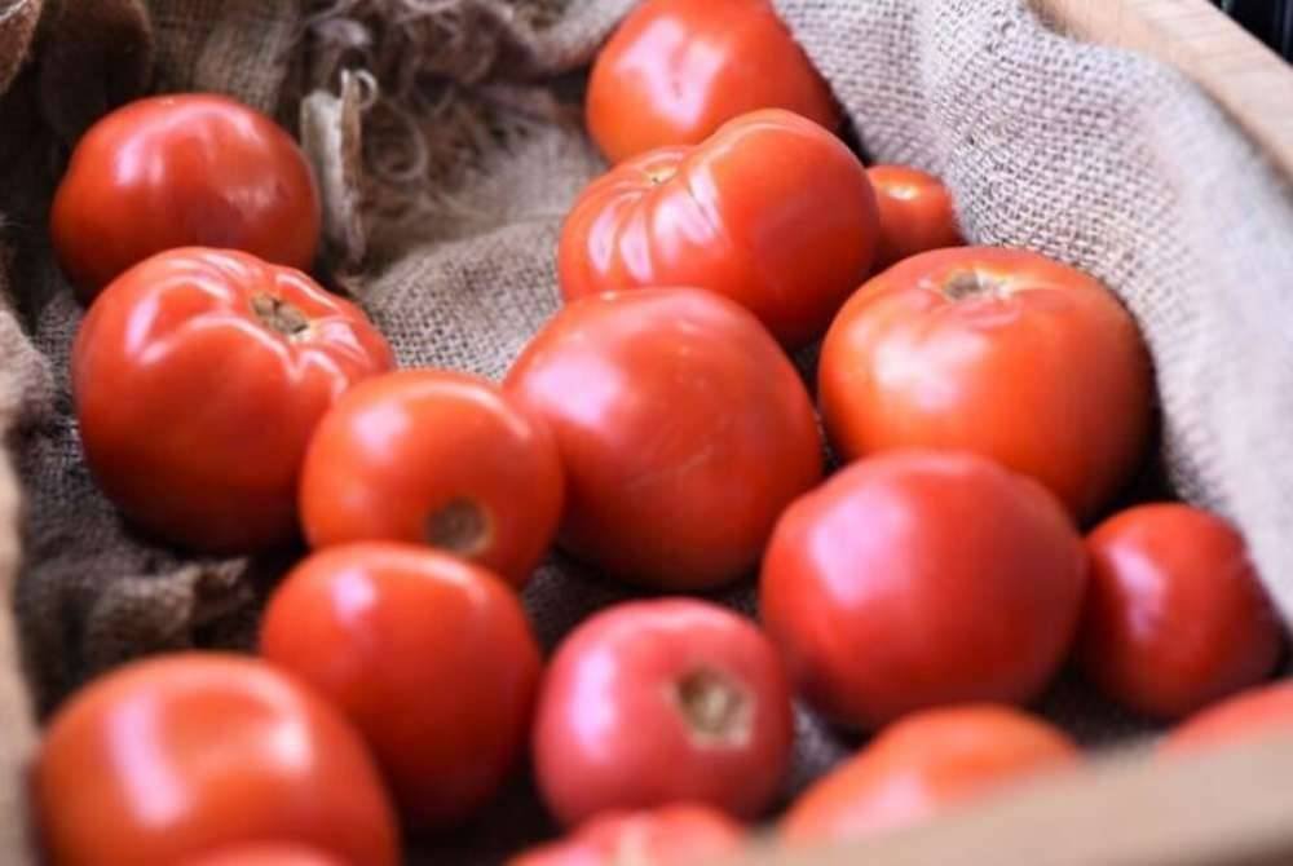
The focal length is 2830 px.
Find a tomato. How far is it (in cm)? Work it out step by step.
Position in the image: (992, 369)
Endpoints: (826, 335), (1150, 405)
Size in pixels = √((1150 − 826)² + (405 − 335)²) = 331 px
Actual size ≈ 8.0 cm
Distance = focal length × actual size ÷ size in pixels = 2830 × 8.0 ÷ 331 = 68.4 cm
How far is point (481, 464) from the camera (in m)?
0.634
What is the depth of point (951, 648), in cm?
61.6
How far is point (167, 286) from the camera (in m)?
0.687
